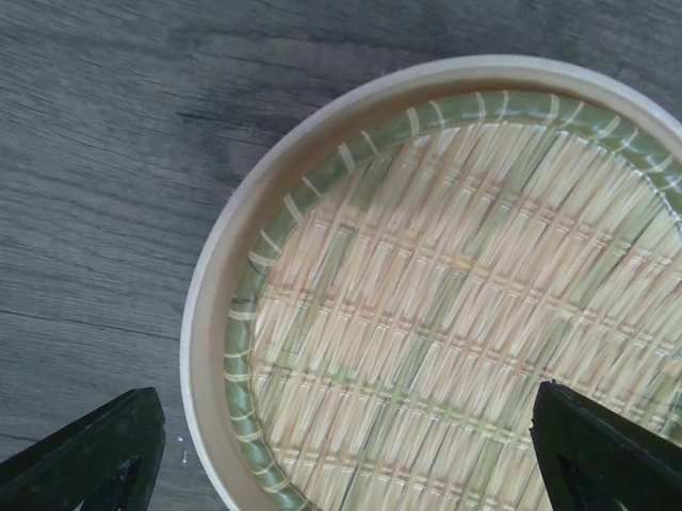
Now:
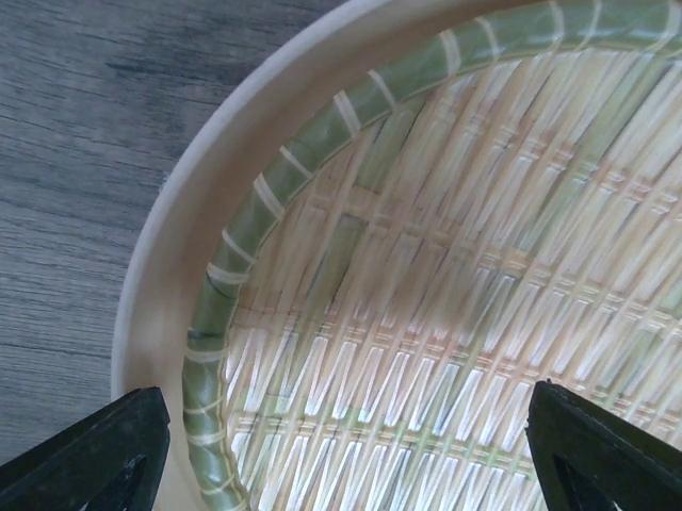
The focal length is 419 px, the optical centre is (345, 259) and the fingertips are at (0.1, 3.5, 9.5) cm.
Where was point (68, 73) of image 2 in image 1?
[148, 118]
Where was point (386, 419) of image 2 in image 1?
[368, 377]
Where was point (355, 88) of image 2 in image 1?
[352, 142]
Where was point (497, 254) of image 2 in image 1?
[449, 257]
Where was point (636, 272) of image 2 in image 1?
[550, 274]
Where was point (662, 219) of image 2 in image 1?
[565, 236]
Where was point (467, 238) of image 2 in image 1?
[427, 245]
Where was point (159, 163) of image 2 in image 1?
[208, 185]
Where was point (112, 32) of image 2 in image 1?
[182, 90]
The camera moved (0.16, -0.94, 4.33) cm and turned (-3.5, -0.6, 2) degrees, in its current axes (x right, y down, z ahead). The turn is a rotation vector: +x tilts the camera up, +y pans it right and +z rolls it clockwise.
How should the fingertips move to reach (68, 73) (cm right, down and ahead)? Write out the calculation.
Match in image 1: (148, 118)
Lens distortion: small
Corrected for the turn = (148, 118) rotated by (3.5, 0.6, -2) degrees = (144, 97)
Disparity in x = 144 − 68 = 76 px
Pixels from centre = 144 − 345 = -201 px
Depth = (focal length × move right − pixels from centre × move ahead) ÷ disparity = (419 × 0.16 − (-201) × 4.33) ÷ 76 = (67.04 − (-870.33)) ÷ 76 = 937.37 ÷ 76 = 12.3 cm
Right of the camera = (x − centre x) × depth ÷ focal length = (68 − 345) × 12.3 ÷ 419 = -8.1 cm
Down from the camera = (y − centre y) × depth ÷ focal length = (73 − 259) × 12.3 ÷ 419 = -5.5 cm
From the fingertips = (right, down, depth) − fingertips = (-8.1, -5.5, 12.3) − (0.1, 3.5, 9.5) = (-8.2, -9.0, 2.8) cm
Is that point where the fingertips would close? no
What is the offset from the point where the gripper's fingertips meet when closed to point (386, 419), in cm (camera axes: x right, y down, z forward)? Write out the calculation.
Match in image 1: (368, 377)
Lens distortion: small
Corrected for the turn = (368, 377) rotated by (3.5, 0.6, -2) degrees = (376, 349)
Disparity in y = 349 − 419 = -70 px
Pixels from centre = 349 − 259 = 90 px
Depth = (focal length × move down − pixels from centre × move ahead) ÷ disparity = (419 × (-0.94) − 90 × 4.33) ÷ (-70) = (-393.86 − 389.7) ÷ (-70) = -783.56 ÷ (-70) = 11.2 cm
Right of the camera = (x − centre x) × depth ÷ focal length = (386 − 345) × 11.2 ÷ 419 = 1.1 cm
Down from the camera = (y − centre y) × depth ÷ focal length = (419 − 259) × 11.2 ÷ 419 = 4.3 cm
From the fingertips = (right, down, depth) − fingertips = (1.1, 4.3, 11.2) − (0.1, 3.5, 9.5) = (1.0, 0.8, 1.7) cm
Is that point where the fingertips would close? maybe
